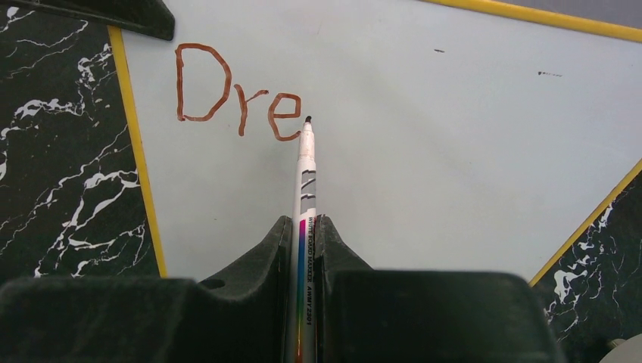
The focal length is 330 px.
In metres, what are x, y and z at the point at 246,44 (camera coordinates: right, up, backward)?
(-0.042, 0.077, -0.180)

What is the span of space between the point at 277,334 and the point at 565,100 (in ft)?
0.728

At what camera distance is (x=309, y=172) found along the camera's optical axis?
0.158 metres

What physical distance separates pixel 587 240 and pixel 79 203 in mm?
603

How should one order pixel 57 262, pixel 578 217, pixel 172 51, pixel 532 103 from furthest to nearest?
pixel 57 262 > pixel 578 217 > pixel 532 103 > pixel 172 51

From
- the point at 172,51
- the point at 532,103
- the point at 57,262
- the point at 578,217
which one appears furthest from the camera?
the point at 57,262

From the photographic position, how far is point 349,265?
0.291ft

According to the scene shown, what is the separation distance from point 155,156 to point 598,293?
519 millimetres

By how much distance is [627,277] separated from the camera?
1.371ft

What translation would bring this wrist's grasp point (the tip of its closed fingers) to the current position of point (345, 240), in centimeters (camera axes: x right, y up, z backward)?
(2.8, -2.9, -12.6)

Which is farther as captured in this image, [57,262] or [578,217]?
[57,262]

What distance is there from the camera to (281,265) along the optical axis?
99 millimetres

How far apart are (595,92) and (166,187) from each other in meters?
0.290

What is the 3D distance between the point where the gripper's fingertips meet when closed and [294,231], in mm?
12

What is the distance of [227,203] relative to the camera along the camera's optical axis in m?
0.248

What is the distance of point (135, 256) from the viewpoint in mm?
332

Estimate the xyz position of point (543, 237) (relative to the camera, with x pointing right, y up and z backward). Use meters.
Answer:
(0.190, -0.045, -0.277)

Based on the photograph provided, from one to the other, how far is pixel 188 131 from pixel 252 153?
0.140 ft

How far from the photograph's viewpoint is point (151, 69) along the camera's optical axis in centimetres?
18.8

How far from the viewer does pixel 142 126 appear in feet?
0.685

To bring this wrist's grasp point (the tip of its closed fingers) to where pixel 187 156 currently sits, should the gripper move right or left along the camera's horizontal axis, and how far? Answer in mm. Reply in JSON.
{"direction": "left", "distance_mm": 84}

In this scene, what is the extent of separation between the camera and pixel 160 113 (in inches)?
8.03

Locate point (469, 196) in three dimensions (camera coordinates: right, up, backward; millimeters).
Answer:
(112, -9, -248)

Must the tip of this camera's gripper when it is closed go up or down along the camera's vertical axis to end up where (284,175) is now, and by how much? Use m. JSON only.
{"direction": "up", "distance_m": 0.025}

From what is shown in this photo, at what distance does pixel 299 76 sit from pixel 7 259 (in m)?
0.340

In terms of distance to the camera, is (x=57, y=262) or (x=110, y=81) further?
(x=110, y=81)

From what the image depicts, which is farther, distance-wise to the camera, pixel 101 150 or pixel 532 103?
pixel 101 150
